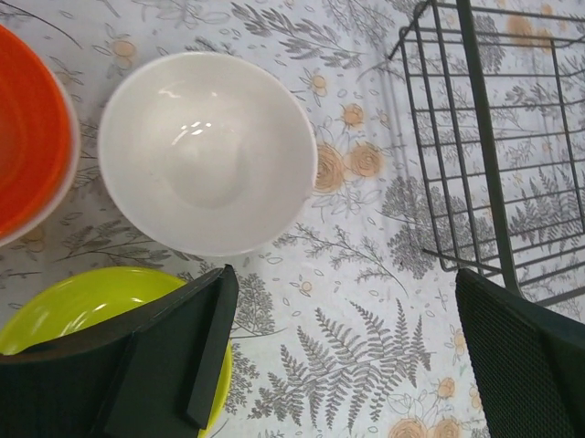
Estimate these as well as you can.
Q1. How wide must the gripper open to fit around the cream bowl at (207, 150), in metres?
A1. 0.116

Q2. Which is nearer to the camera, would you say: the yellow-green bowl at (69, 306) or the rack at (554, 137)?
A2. yellow-green bowl

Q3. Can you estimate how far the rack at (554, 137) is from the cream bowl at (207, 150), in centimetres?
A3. 36.9

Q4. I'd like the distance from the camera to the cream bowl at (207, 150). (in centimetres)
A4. 27.3

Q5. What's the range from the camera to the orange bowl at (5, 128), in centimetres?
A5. 20.0

